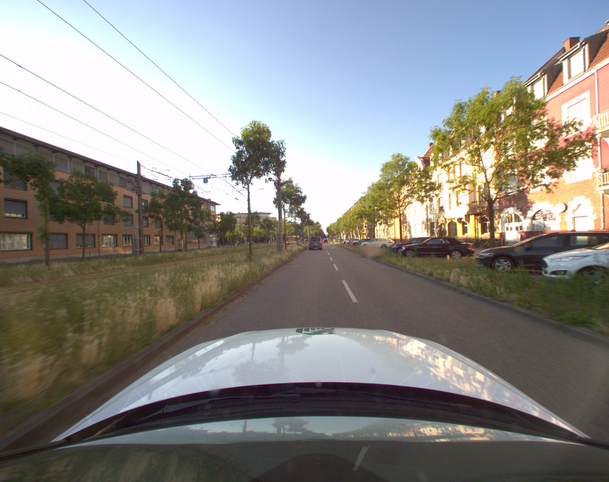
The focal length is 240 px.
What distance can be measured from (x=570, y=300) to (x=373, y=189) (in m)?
21.8

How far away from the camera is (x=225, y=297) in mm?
5770

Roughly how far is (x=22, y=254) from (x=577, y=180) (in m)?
51.0

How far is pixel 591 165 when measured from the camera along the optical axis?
14.3 meters

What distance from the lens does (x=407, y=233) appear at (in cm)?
4637

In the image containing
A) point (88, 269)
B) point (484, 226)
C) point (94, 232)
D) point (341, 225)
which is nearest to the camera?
point (88, 269)

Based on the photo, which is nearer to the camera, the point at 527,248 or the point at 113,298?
the point at 113,298

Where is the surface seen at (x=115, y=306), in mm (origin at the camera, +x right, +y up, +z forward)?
(-2882, -990, 3763)

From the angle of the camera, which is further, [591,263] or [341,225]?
[341,225]

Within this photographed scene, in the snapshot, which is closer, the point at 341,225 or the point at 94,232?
the point at 94,232

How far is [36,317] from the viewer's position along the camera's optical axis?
3337mm

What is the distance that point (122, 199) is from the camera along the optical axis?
4114 cm

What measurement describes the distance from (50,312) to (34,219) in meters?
37.3

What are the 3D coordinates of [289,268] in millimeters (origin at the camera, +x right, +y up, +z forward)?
(-771, -1430, 12453)

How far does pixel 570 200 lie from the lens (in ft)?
51.2

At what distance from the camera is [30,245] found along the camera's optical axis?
1124 inches

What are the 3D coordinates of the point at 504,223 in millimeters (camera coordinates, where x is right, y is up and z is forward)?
(18634, 1583, 21621)

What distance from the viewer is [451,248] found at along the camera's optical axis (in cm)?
1409

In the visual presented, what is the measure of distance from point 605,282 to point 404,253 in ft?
36.4

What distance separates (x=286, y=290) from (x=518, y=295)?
5622 millimetres

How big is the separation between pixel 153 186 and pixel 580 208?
59545 millimetres

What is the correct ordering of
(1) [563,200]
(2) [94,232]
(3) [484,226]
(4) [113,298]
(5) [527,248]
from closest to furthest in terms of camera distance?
(4) [113,298] → (5) [527,248] → (1) [563,200] → (3) [484,226] → (2) [94,232]

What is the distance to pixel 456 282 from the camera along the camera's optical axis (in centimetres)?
694
